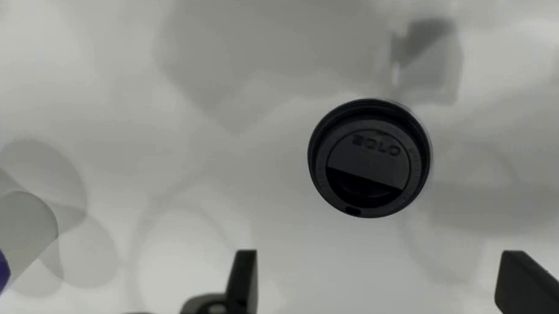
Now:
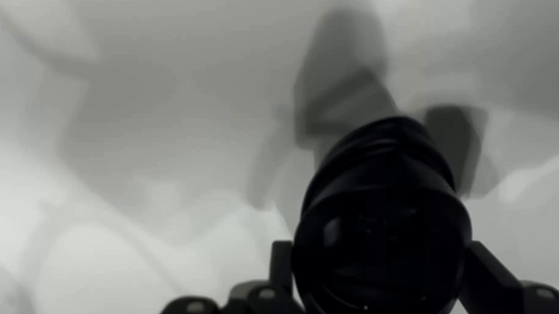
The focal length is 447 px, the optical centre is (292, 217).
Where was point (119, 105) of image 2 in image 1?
[198, 134]
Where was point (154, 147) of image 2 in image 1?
[216, 162]
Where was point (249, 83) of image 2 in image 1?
[280, 130]
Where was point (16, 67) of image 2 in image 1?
[139, 105]
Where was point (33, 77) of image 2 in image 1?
[149, 112]
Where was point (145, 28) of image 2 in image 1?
[221, 92]
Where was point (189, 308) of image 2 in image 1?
on the gripper
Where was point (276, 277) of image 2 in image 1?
on the gripper
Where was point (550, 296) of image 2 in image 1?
on the gripper
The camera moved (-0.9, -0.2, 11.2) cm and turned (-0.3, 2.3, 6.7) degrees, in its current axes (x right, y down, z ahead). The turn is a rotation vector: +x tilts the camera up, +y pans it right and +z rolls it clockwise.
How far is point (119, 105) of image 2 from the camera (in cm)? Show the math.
Same point in image 1: (198, 134)
Lens distortion: small
With the camera's turn undone = (198, 134) rotated by (0.3, -2.3, -6.7) degrees = (170, 143)
Shift in x = 170 − 119 = 51 px
Pixels from centre = 170 − 292 = -122 px
Depth = (focal length × move right − pixels from centre × move ahead) ÷ shift = (447 × (-0.9) − (-122) × 11.2) ÷ 51 = (-402.3 − (-1366.4)) ÷ 51 = 964.1 ÷ 51 = 18.9 cm
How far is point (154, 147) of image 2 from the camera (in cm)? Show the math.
Same point in image 1: (216, 162)
Lens distortion: small
With the camera's turn undone = (216, 162) rotated by (0.3, -2.3, -6.7) degrees = (191, 170)
Shift in x = 191 − 154 = 37 px
Pixels from centre = 191 − 292 = -101 px
Depth = (focal length × move right − pixels from centre × move ahead) ÷ shift = (447 × (-0.9) − (-101) × 11.2) ÷ 37 = (-402.3 − (-1131.2)) ÷ 37 = 728.9 ÷ 37 = 19.7 cm
